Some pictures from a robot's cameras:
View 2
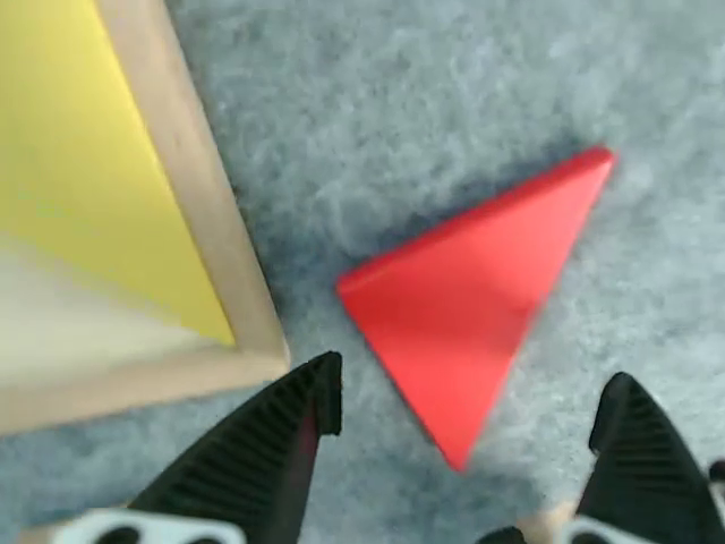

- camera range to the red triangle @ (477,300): 122 mm
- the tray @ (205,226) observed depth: 111 mm
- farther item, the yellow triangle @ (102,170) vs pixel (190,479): The yellow triangle @ (102,170)
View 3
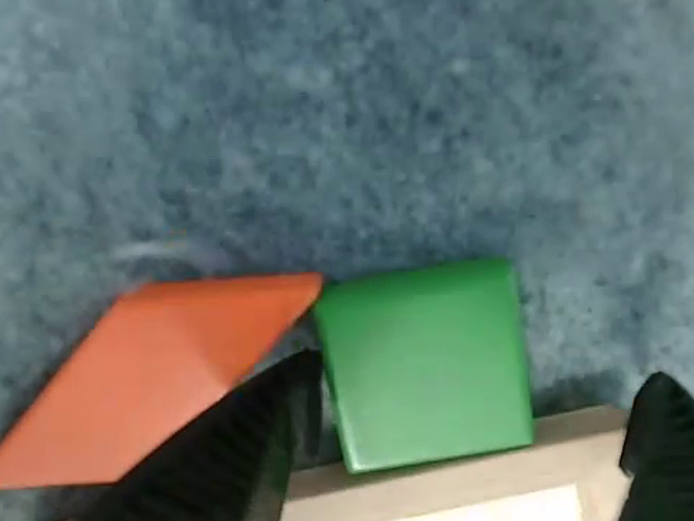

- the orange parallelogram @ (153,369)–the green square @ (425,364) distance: 47 mm
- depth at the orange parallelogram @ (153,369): 113 mm
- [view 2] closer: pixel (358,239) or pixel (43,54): Pixel (43,54)
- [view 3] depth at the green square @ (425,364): 114 mm
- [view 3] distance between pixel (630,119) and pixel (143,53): 82 mm
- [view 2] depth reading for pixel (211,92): 107 mm
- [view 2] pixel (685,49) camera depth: 105 mm
